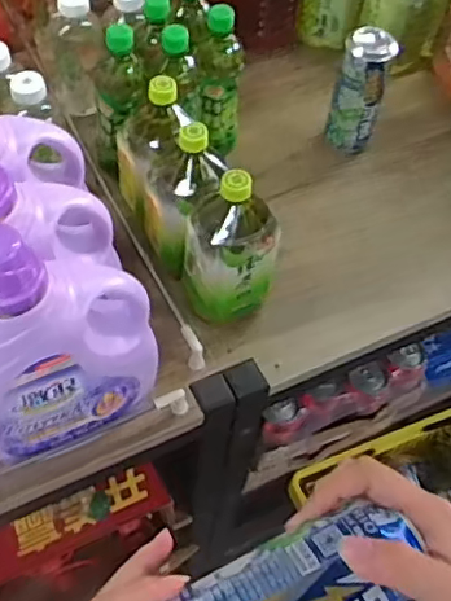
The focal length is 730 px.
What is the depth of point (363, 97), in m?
0.96
